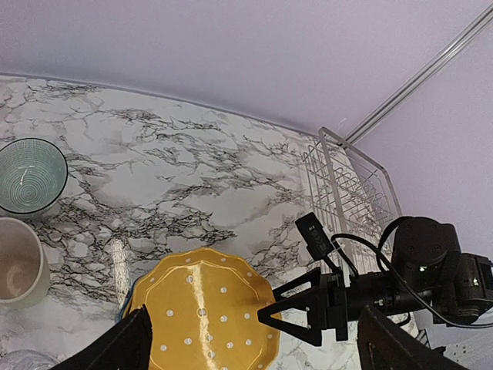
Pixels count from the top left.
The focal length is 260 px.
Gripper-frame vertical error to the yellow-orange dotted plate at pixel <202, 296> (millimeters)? Down: 163 mm.
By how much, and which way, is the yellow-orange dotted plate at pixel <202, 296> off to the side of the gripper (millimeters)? Left: 63 mm.
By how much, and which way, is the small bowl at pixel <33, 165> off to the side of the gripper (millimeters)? Left: 310 mm.
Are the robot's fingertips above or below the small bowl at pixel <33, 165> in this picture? Below.
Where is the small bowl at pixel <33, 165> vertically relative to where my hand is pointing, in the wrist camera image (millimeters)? Up: 3 mm.
